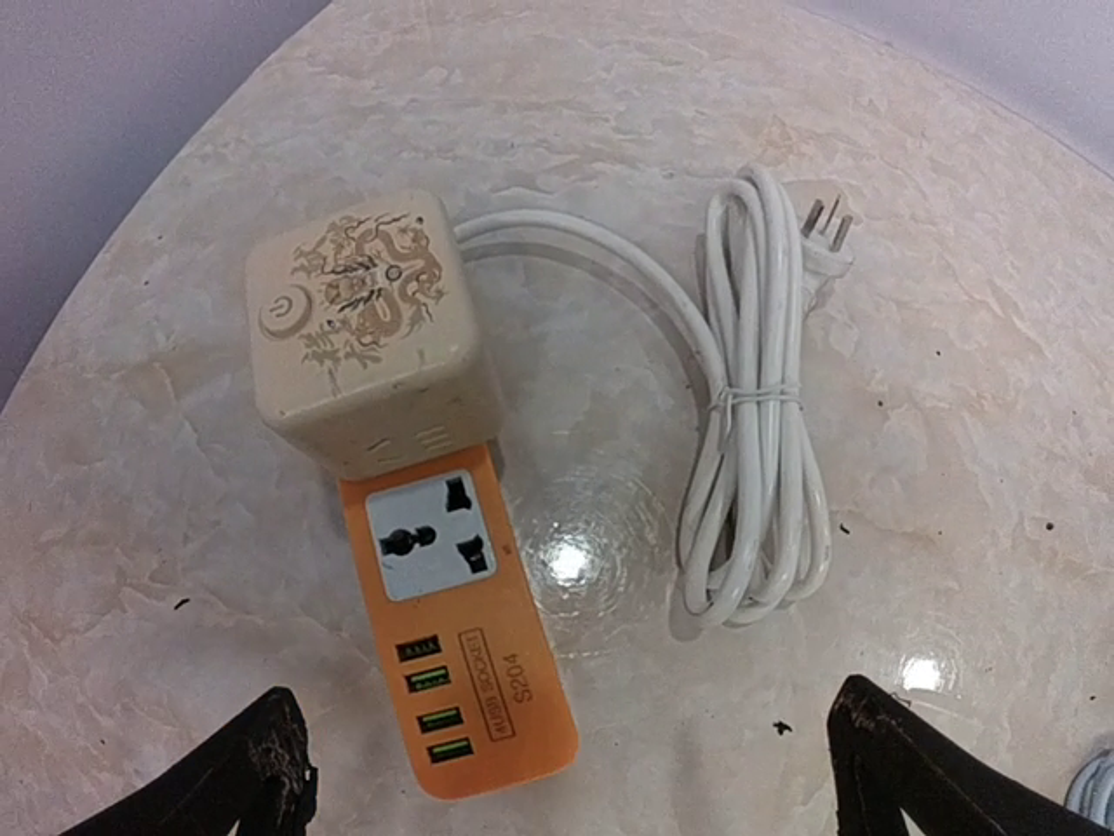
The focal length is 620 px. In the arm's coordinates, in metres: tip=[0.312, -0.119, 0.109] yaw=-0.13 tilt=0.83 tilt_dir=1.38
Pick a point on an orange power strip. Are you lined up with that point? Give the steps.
Orange power strip: pixel (481, 706)
Going straight down, the gripper lands at: (547, 694)
Gap right in the picture ≈ -0.019 m
Gap up in the picture ≈ -0.003 m
Picture right, in the arm's axes = (cos(yaw), sin(yaw)) = (cos(-0.13), sin(-0.13)) = (0.992, -0.130)
Picture up, in the arm's axes = (-sin(yaw), cos(yaw)) = (0.130, 0.992)
Move = gap right × picture right + gap up × picture up = -0.019 × (0.992, -0.130) + (-0.003) × (0.130, 0.992) = (-0.019, -0.001) m
Goal = tip + move = (0.312, -0.119) + (-0.019, -0.001) = (0.293, -0.120) m
Distance to move = √((-0.019)² + (-0.001)²) = 0.019 m
Lined up (within 0.02 m)? 0.019 < 0.02, so yes
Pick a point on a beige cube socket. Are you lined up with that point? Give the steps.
Beige cube socket: pixel (369, 357)
Going straight down, the gripper lands at: (547, 694)
Gap right in the picture ≈ -0.041 m
Gap up in the picture ≈ 0.074 m
Picture right, in the arm's axes = (cos(yaw), sin(yaw)) = (cos(-0.13), sin(-0.13)) = (0.992, -0.130)
Picture up, in the arm's axes = (-sin(yaw), cos(yaw)) = (0.130, 0.992)
Move = gap right × picture right + gap up × picture up = -0.041 × (0.992, -0.130) + 0.074 × (0.130, 0.992) = (-0.031, 0.079) m
Goal = tip + move = (0.312, -0.119) + (-0.031, 0.079) = (0.281, -0.040) m
Distance to move = √((-0.031)² + 0.079²) = 0.085 m
Lined up (within 0.02 m)? 0.085 ≥ 0.02, so no
